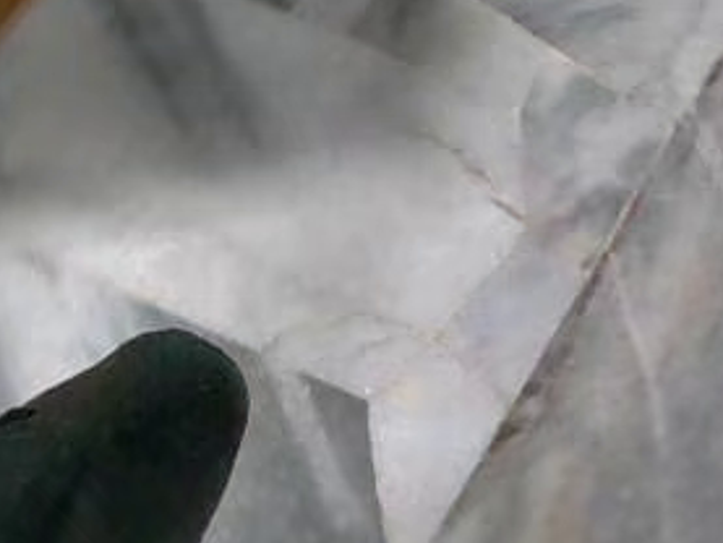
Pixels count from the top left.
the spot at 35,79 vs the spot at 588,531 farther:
the spot at 35,79
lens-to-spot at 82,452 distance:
7.4 centimeters
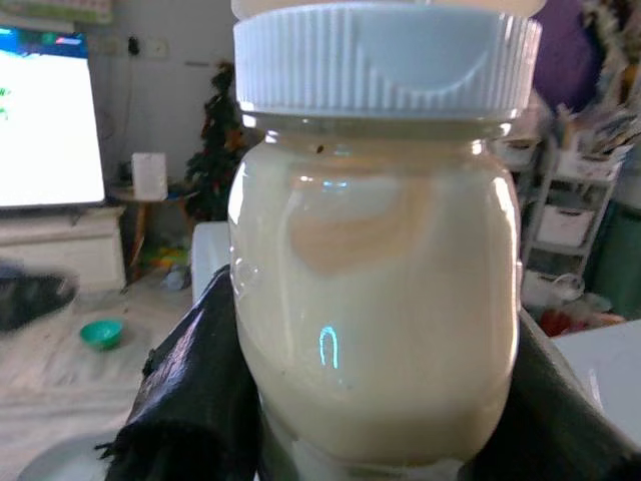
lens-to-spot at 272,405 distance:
5.8 centimeters
